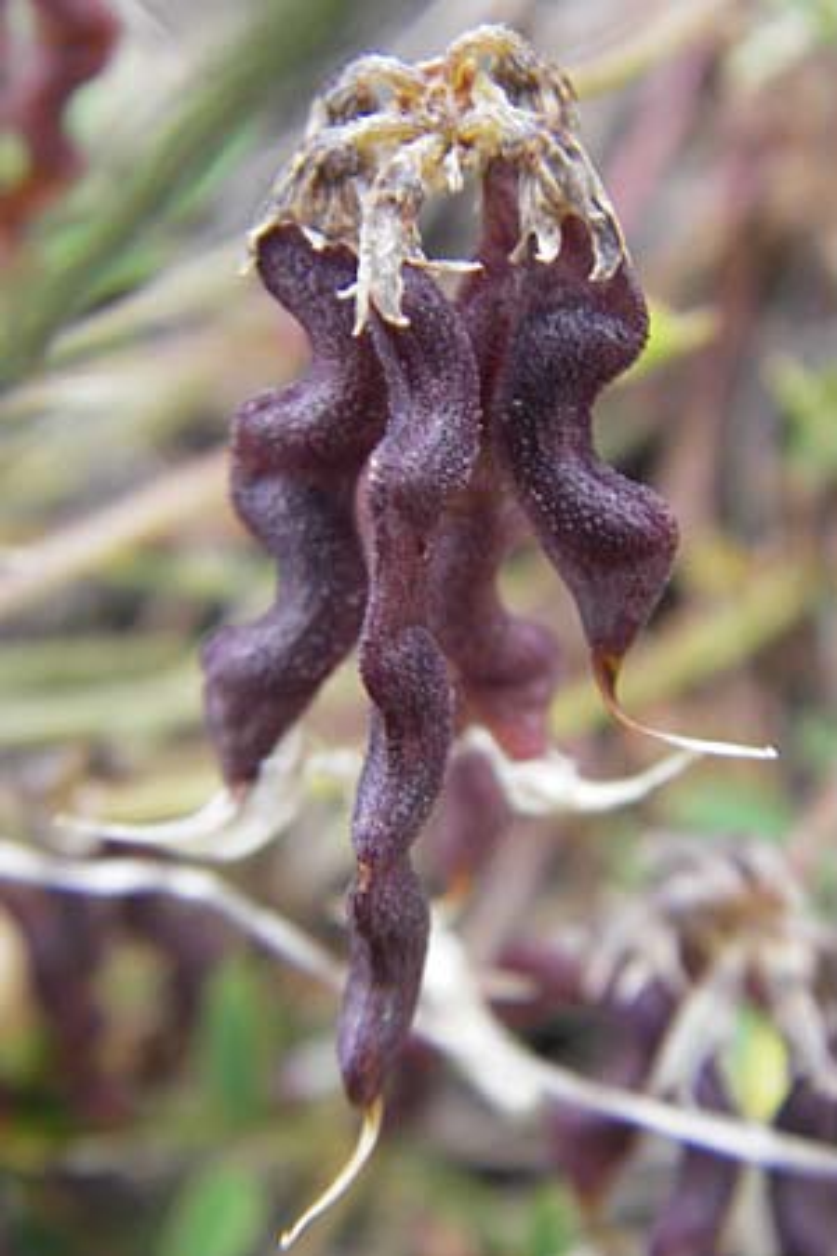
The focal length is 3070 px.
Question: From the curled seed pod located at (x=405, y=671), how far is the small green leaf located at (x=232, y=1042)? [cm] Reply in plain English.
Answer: About 5.2 centimeters apart.

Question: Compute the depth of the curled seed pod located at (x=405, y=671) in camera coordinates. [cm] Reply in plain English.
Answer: Somewhere near 7.7 centimeters.

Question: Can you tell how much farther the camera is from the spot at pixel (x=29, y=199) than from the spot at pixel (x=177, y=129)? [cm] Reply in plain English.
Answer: I'd say 2.1 centimeters.

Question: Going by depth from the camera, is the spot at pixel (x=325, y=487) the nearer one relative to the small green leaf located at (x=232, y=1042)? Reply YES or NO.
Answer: YES

